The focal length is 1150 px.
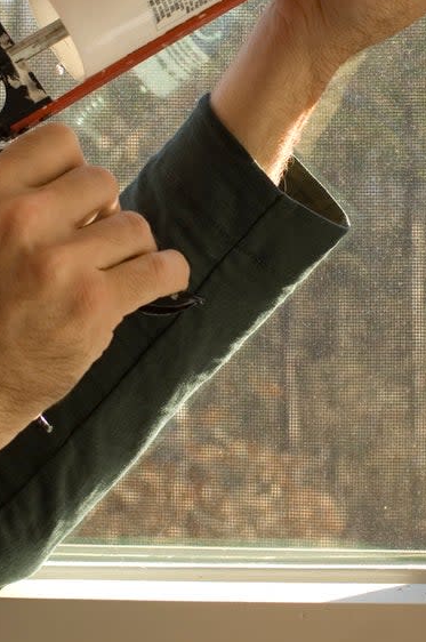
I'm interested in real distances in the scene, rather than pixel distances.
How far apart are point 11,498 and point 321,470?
0.23 m

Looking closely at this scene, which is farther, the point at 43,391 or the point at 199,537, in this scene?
the point at 199,537

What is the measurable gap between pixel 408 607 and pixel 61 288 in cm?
36

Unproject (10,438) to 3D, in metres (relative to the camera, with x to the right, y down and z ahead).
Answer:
(-0.11, 0.06, 0.65)

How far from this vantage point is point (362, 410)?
87 centimetres

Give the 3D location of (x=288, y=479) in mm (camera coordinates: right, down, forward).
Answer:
(58, 119, 889)

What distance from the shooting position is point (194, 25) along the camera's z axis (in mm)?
664

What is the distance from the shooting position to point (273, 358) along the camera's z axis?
880 mm

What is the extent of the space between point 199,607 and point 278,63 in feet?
1.27

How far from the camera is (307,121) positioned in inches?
32.8

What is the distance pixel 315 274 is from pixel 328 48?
186 mm

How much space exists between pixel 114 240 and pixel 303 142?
0.27 meters

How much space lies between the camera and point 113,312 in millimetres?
637

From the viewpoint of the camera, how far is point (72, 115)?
35.0 inches

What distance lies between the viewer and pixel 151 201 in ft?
2.65

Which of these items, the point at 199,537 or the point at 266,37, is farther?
the point at 199,537

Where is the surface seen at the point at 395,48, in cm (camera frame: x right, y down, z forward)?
(14, -20, 84)

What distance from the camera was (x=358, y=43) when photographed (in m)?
0.74

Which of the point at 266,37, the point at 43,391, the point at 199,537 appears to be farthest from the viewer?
the point at 199,537

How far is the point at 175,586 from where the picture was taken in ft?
2.89

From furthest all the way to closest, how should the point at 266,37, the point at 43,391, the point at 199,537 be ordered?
the point at 199,537, the point at 266,37, the point at 43,391

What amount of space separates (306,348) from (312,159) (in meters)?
0.14

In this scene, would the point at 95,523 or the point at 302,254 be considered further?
the point at 95,523
